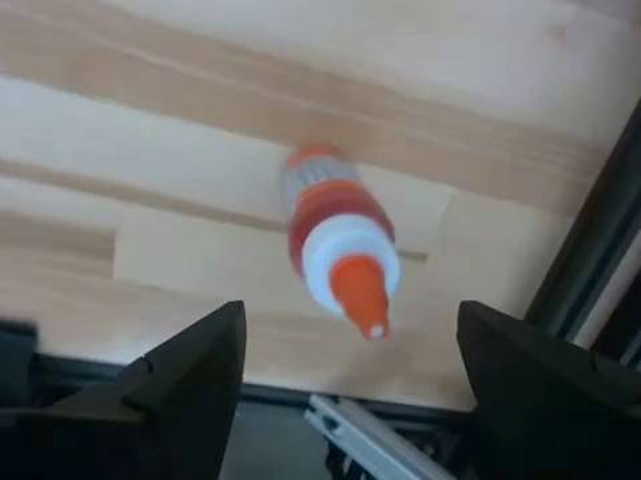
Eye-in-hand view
### Scanning the photo from the right edge inward, does the orange-capped bottle at <337, 247> show up later than the black frame rail at <632, 200>?
yes

### Suppose the picture is mirrored left-to-right. Is the black frame rail at <632, 200> then to the left or right of the orange-capped bottle at <337, 247>?
left

### A list sorted from nearest to farthest from the camera puts the black frame rail at <632, 200> before the orange-capped bottle at <337, 247>. Is that order wrong or correct?
wrong

